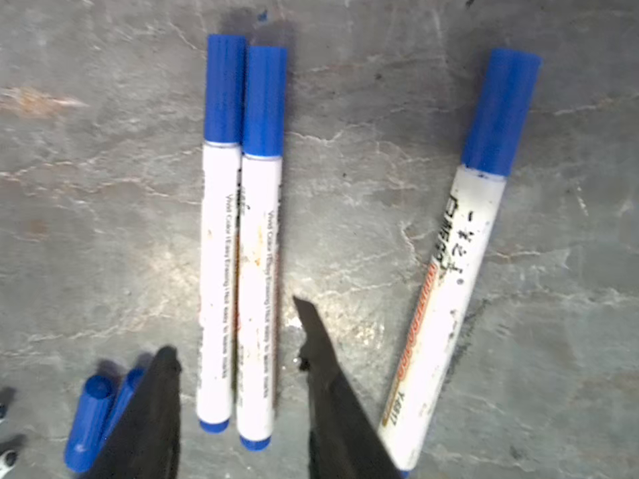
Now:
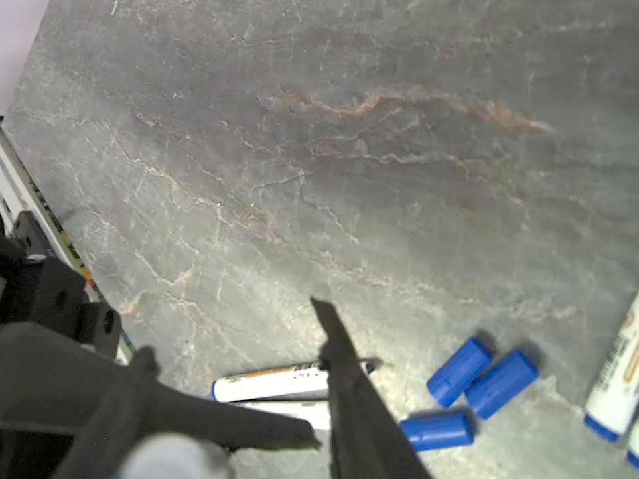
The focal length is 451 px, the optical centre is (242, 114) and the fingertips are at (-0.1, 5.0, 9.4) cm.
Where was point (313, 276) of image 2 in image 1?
out of view
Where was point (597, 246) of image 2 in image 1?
[163, 225]
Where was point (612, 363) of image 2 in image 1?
[199, 356]
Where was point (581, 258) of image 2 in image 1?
[154, 244]
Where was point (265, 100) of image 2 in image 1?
out of view
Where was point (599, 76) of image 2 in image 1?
[104, 21]
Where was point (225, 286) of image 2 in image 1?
out of view
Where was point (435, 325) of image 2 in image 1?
[58, 376]
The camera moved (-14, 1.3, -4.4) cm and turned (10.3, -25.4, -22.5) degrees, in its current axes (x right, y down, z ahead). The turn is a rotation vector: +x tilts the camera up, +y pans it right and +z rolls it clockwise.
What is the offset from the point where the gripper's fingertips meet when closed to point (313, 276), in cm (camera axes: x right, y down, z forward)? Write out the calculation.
Match in image 1: out of view, so can't triangulate
Depth ≈ 29.8 cm
Right of the camera ≈ 4.7 cm
Down from the camera ≈ 10.0 cm
From the fingertips = (right, down, depth) − fingertips = (4.7, 10.0, 29.8) − (-0.1, 5.0, 9.4) = (4.8, 5.0, 20.4) cm
Between the fingers? no
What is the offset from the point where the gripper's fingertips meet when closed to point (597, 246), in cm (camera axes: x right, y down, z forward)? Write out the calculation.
Match in image 1: (163, 225)
Lens distortion: small
Corrected for the turn = (163, 225) rotated by (-10.3, 25.4, 22.5) degrees = (307, 313)
Disparity in x = 307 − 597 = -290 px
Pixels from centre = 307 − 242 = 65 px
Depth = (focal length × move right − pixels from centre × move ahead) / disparity = (451 × (-14) − 65 × (-4.4)) / (-290) = (-6314 − (-286)) / (-290) = -6028 / (-290) = 20.8 cm
Right of the camera ≈ 16.3 cm
Down from the camera ≈ 5.7 cm
From the fingertips = (right, down, depth) − fingertips = (16.3, 5.7, 20.8) − (-0.1, 5.0, 9.4) = (16.4, 0.7, 11.4) cm
Between the fingers? no
